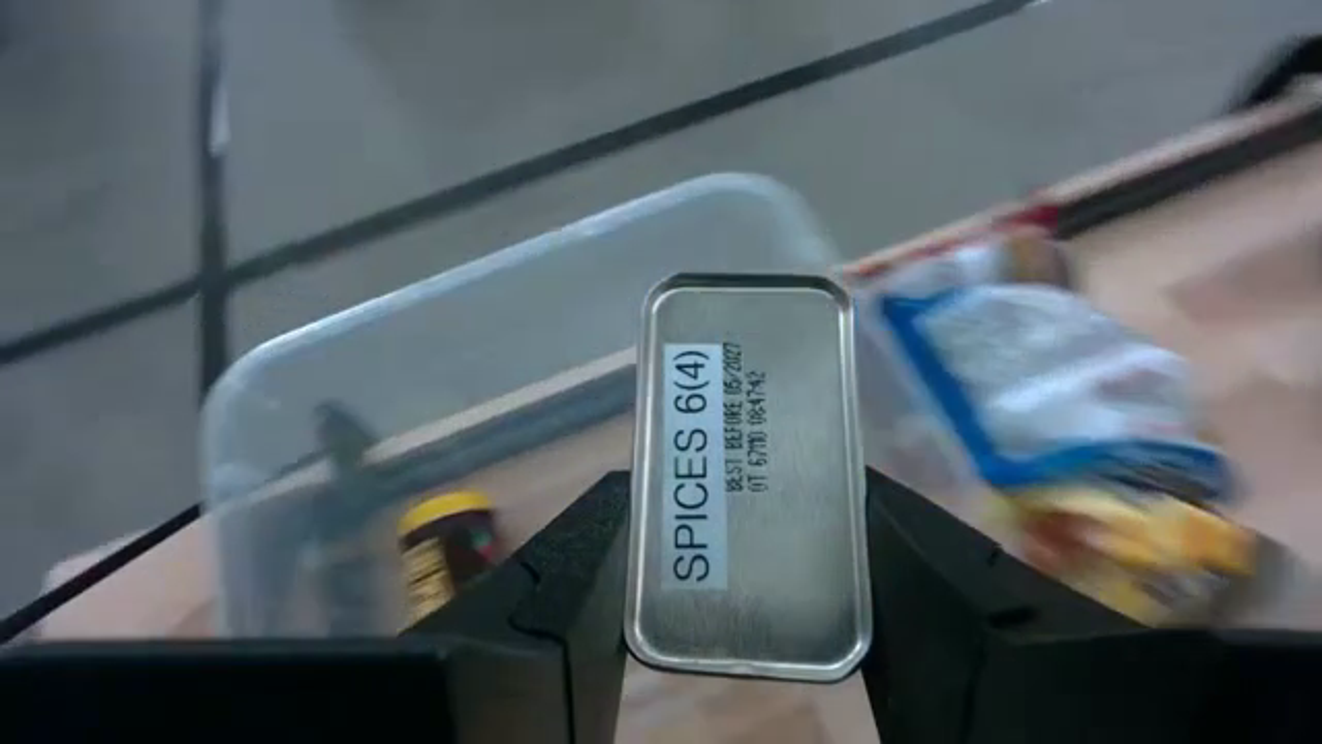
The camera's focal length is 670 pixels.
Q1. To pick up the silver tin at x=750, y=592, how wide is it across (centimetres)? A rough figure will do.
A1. ~3 centimetres

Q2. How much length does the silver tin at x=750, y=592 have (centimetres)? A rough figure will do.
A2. ~6 centimetres

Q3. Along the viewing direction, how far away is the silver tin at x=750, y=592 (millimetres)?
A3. ~86 millimetres

